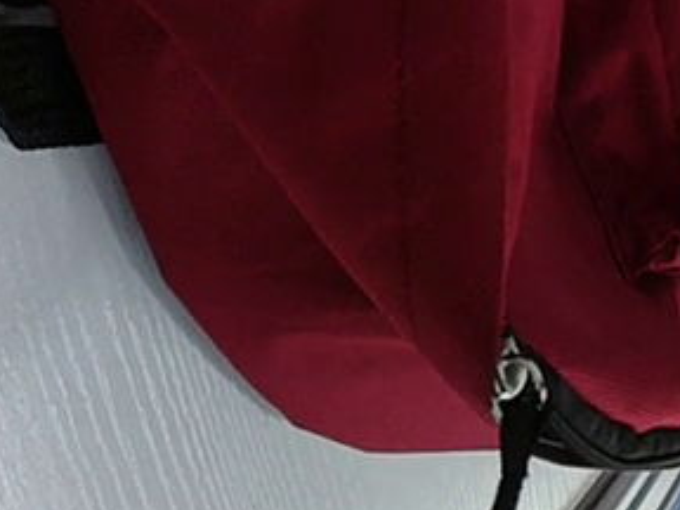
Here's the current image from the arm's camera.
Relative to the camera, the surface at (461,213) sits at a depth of 0.126 metres.
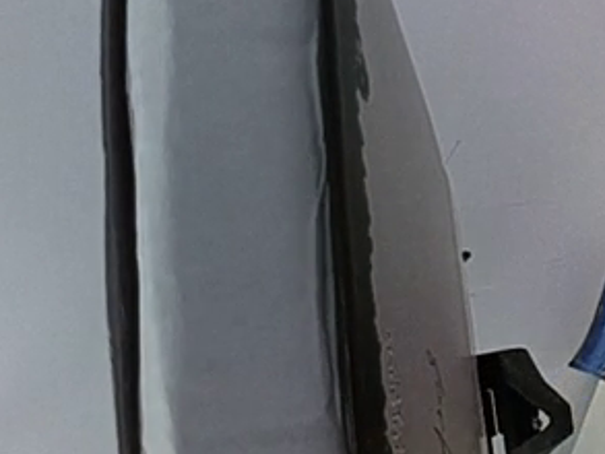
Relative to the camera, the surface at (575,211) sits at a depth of 0.807 metres.
